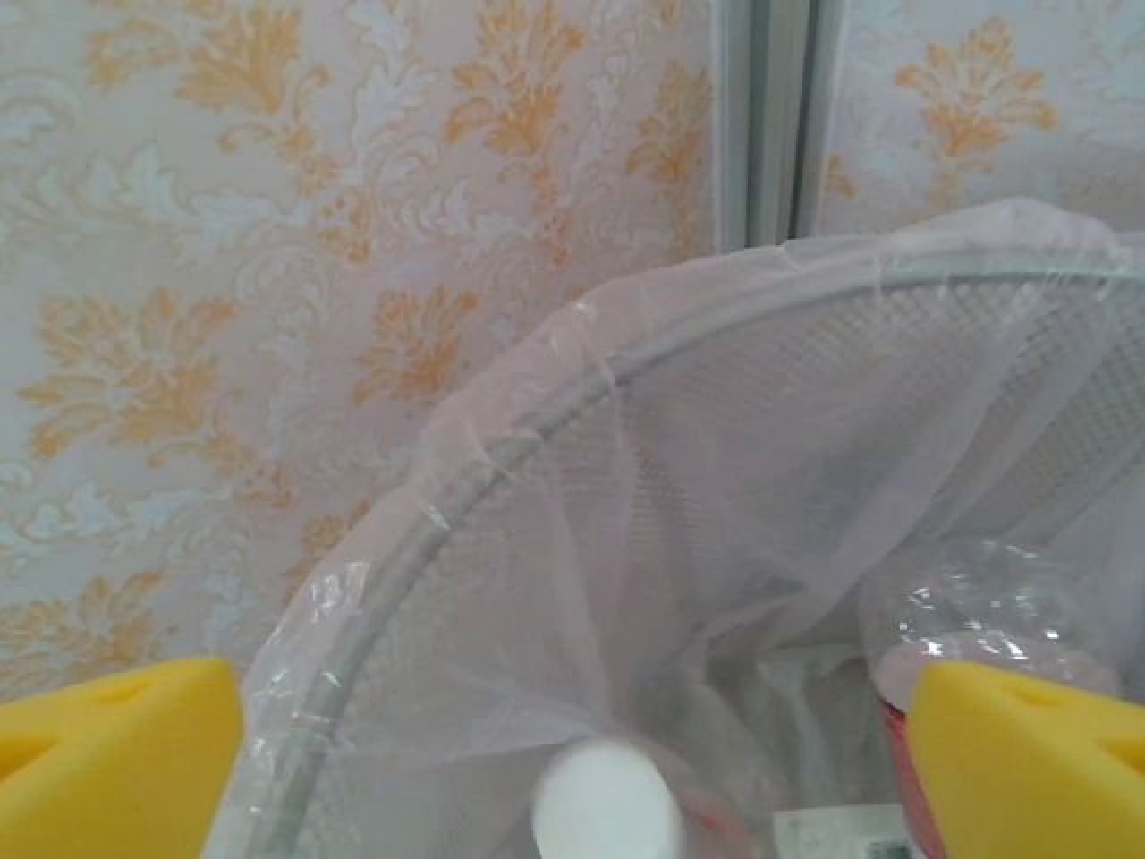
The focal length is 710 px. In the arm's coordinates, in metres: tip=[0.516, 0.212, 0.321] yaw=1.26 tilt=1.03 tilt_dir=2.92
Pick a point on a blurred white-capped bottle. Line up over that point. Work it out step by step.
Blurred white-capped bottle: pixel (605, 806)
Spot straight below the gripper: (608, 743)
Offset right in the image ≈ -0.001 m
Offset up in the image ≈ -0.010 m
Image right, in the arm's axes = (cos(yaw), sin(yaw)) = (cos(1.26), sin(1.26)) = (0.306, 0.952)
Image up, in the arm's axes = (-sin(yaw), cos(yaw)) = (-0.952, 0.306)
Move = offset right * image right + offset up * image up = -0.001 * (0.306, 0.952) + (-0.010) * (-0.952, 0.306) = (0.009, -0.004) m
New position = tip + move = (0.516, 0.212) + (0.009, -0.004) = (0.525, 0.208) m
Length of the move = sqrt(0.009^2 + (-0.004)^2) = 0.010 m
Lined up before moving (within 0.02 m)? 0.010 < 0.02, so yes
